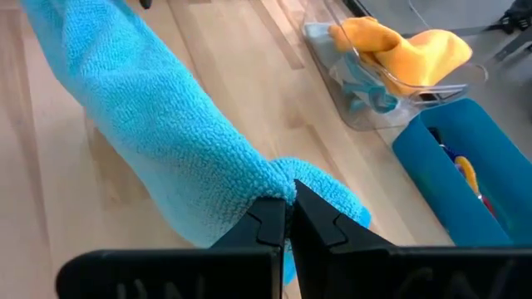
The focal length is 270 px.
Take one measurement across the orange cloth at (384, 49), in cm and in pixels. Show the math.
True size ≈ 17.5 cm
Edges: (335, 41), (461, 63)
Apparent size = √((461 - 335)² + (63 - 41)²) = 128 px
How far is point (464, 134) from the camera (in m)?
0.40
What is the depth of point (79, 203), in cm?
25.1
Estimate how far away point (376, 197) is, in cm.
33.9
